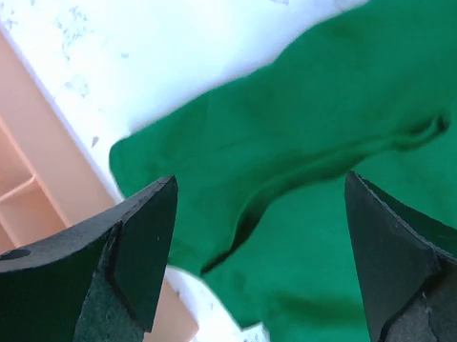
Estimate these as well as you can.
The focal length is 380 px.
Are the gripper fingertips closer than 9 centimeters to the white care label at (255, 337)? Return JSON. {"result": false}
